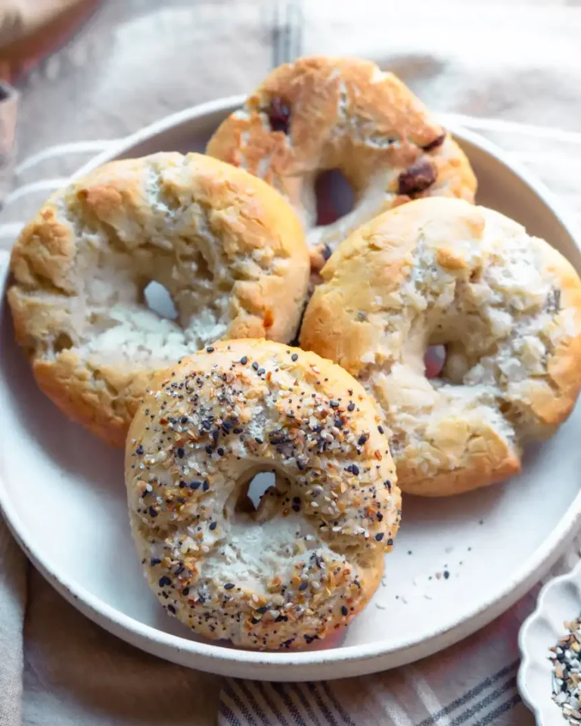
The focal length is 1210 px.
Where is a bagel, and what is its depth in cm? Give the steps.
Location: (289, 523)
Opposite edges: (232, 342), (289, 646)
Apparent size = √((289 − 232)² + (646 − 342)²) = 309 px
True size ≈ 10.0 cm
Depth = focal length × true size / apparent size = 1210 × 10.0 / 309 = 39.2 cm
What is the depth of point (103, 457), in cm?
44.9
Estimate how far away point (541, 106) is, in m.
0.524
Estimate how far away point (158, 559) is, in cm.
39.3
